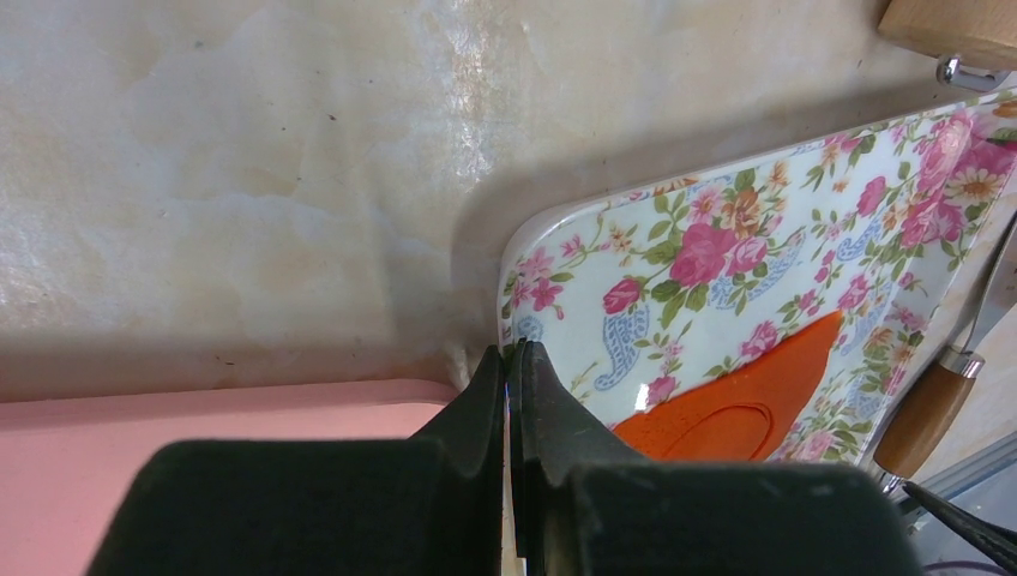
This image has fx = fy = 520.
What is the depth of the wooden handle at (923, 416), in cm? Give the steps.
Physical span: about 7.4 cm
Endpoints: (890, 471), (951, 372)
Span in pixels = sqrt((951 - 890)^2 + (471 - 372)^2) = 116 px
Distance from the camera = focal length * physical span / span in pixels = 520 * 7.4 / 116 = 33.2 cm
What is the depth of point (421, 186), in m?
0.119
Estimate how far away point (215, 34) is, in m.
0.089
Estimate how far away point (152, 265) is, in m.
0.104
